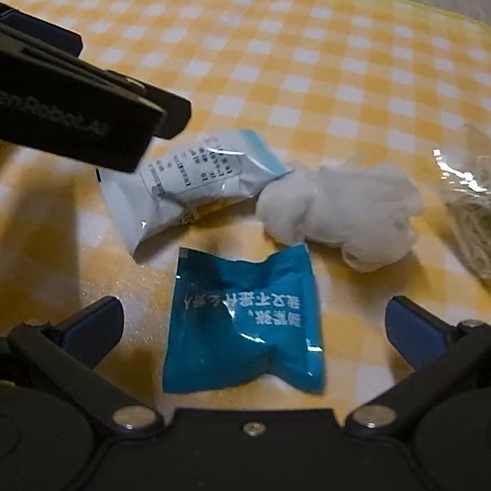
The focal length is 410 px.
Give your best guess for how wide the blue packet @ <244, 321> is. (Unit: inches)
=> Looks like 2.5 in.
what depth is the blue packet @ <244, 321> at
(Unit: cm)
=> It's about 15.9 cm away.
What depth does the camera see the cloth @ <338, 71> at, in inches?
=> 11.7 in or so.
